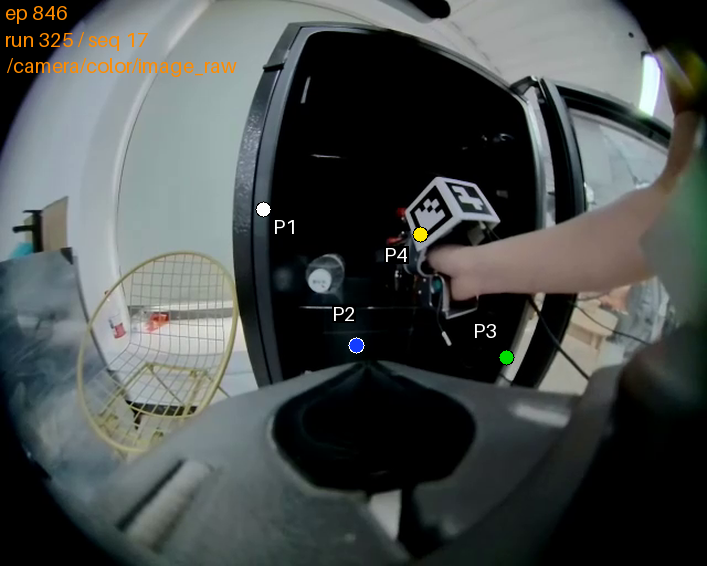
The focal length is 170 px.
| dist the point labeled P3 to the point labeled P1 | 0.371 m. |
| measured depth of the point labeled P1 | 0.116 m. |
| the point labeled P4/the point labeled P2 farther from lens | The point labeled P2. |
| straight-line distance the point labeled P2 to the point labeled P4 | 0.356 m. |
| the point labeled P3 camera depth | 0.204 m. |
